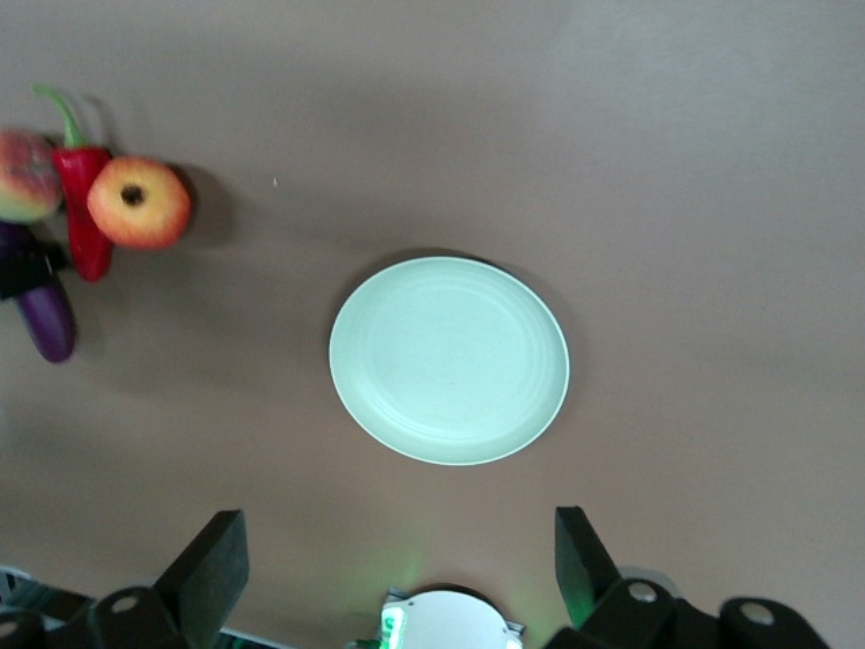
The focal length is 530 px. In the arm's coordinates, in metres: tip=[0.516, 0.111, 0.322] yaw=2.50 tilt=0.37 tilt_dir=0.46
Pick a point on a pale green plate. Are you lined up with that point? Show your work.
Pale green plate: at (449, 354)
Going straight down, the gripper lands at: (483, 234)
Gap right in the picture ≈ -0.030 m
Gap up in the picture ≈ -0.117 m
Picture right, in the arm's axes = (cos(yaw), sin(yaw)) = (cos(2.50), sin(2.50)) = (-0.801, 0.598)
Picture up, in the arm's axes = (-sin(yaw), cos(yaw)) = (-0.598, -0.801)
Move = gap right · picture right + gap up · picture up = -0.030 · (-0.801, 0.598) + (-0.117) · (-0.598, -0.801) = (0.094, 0.076) m
Goal = tip + move = (0.516, 0.111) + (0.094, 0.076) = (0.610, 0.187) m
Distance to move = √(0.094² + 0.076²) = 0.121 m
Lined up (within 0.02 m)? 0.121 ≥ 0.02, so no
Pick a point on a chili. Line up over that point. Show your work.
Chili: at (79, 161)
Going straight down, the gripper lands at: (483, 234)
Gap right in the picture ≈ -0.341 m
Gap up in the picture ≈ 0.064 m
Picture right, in the arm's axes = (cos(yaw), sin(yaw)) = (cos(2.50), sin(2.50)) = (-0.801, 0.598)
Picture up, in the arm's axes = (-sin(yaw), cos(yaw)) = (-0.598, -0.801)
Move = gap right · picture right + gap up · picture up = -0.341 · (-0.801, 0.598) + 0.064 · (-0.598, -0.801) = (0.235, -0.255) m
Goal = tip + move = (0.516, 0.111) + (0.235, -0.255) = (0.751, -0.144) m
Distance to move = √(0.235² + (-0.255)²) = 0.347 m
Lined up before the move (within 0.02 m)? 0.347 ≥ 0.02, so no
